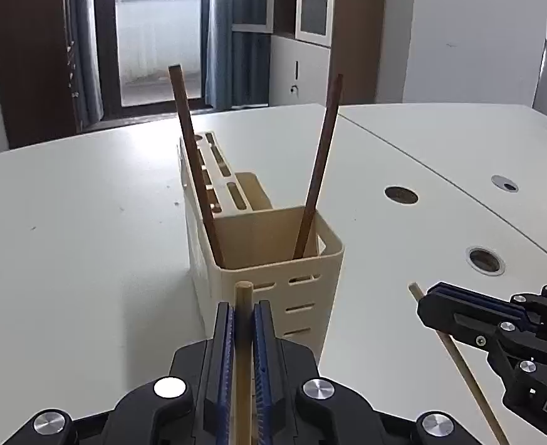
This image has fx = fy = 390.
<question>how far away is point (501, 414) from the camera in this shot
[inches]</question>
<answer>11.3 in</answer>
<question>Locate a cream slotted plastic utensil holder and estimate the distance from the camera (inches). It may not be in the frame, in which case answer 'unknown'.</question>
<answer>(286, 272), 8.2 in</answer>
